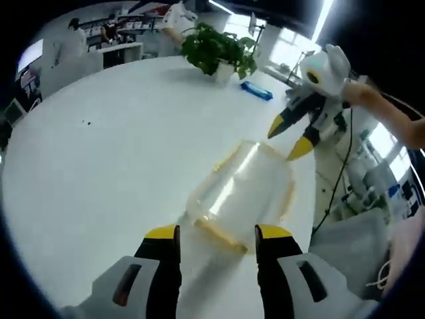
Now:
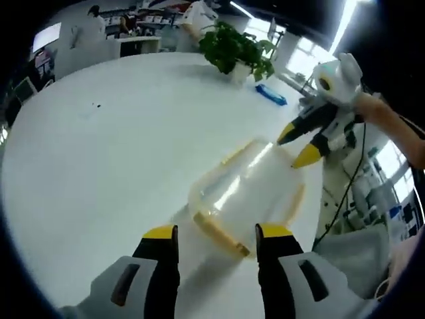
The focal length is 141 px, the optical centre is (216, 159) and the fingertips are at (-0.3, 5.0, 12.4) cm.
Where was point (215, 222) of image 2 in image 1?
[214, 226]
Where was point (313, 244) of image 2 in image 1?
[310, 236]
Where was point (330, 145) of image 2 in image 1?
[321, 136]
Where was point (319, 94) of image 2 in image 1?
[304, 83]
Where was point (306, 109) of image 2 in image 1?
[293, 100]
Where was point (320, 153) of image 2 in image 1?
[312, 144]
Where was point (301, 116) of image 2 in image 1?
[288, 108]
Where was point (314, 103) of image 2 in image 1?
[300, 93]
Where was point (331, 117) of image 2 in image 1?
[319, 107]
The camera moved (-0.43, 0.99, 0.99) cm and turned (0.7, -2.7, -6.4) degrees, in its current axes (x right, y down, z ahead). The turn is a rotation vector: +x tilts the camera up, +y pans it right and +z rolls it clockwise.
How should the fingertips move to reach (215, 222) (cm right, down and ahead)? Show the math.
Same point in image 1: (214, 226)
Lens distortion: small
With the camera's turn undone = (214, 226) rotated by (-0.7, 2.7, 6.4) degrees = (213, 228)
Disparity in y = 228 - 222 = 6 px, too small to triangulate
Estimated depth ≈ 12.9 cm
Right of the camera ≈ -0.1 cm
Down from the camera ≈ 6.1 cm
From the fingertips = (right, down, depth) - fingertips = (-0.1, 6.1, 12.9) - (-0.3, 5.0, 12.4) = (0.2, 1.1, 0.5) cm
Is that point where the fingertips would close? maybe
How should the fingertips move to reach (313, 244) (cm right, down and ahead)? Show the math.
Same point in image 1: (310, 236)
Lens distortion: too large to triangulate
Estimated depth ≈ 20.5 cm
Right of the camera ≈ 20.4 cm
Down from the camera ≈ 18.1 cm
From the fingertips = (right, down, depth) - fingertips = (20.4, 18.1, 20.5) - (-0.3, 5.0, 12.4) = (20.7, 13.1, 8.1) cm
Is that point where the fingertips would close? no
